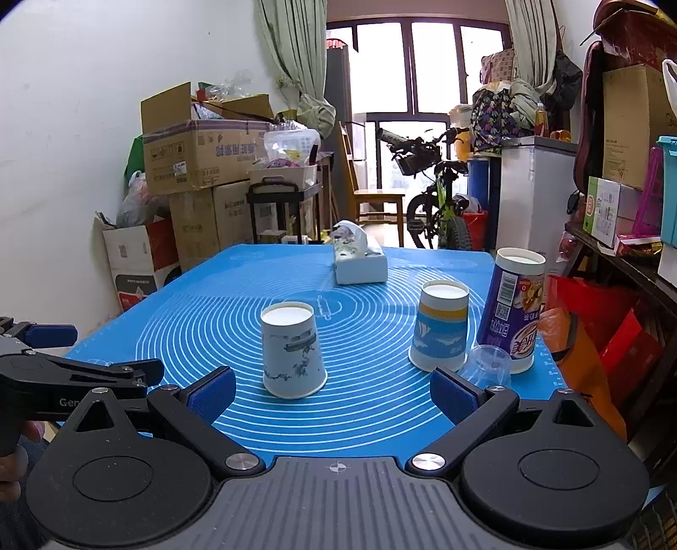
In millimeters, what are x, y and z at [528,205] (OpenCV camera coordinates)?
(845, -406, 1179)

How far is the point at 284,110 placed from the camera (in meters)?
1.737

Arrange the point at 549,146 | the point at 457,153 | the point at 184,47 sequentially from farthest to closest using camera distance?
the point at 457,153
the point at 184,47
the point at 549,146

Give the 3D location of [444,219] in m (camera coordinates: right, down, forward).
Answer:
(0.370, -0.268, 1.036)

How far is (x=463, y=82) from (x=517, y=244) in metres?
1.981

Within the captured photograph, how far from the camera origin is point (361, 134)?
2.426 meters

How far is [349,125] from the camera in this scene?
2.073 metres

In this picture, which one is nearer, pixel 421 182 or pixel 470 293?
pixel 470 293

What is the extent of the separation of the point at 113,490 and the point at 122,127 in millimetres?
1549

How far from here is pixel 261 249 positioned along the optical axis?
733mm

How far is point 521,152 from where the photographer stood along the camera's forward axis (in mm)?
1215

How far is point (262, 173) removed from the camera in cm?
92.2

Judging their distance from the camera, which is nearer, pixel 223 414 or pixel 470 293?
pixel 223 414

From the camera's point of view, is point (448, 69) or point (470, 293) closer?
point (470, 293)

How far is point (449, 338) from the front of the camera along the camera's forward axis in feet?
0.944

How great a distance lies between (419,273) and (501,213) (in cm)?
142.9

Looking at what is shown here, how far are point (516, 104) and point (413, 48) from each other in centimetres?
158.7

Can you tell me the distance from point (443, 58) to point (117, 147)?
2.770m

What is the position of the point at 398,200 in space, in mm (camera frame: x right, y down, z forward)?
(366, -583, 1830)

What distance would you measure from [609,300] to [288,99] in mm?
1975

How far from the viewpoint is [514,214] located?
1.393 metres

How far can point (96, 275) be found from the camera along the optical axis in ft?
3.456

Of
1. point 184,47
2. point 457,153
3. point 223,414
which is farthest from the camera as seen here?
point 457,153
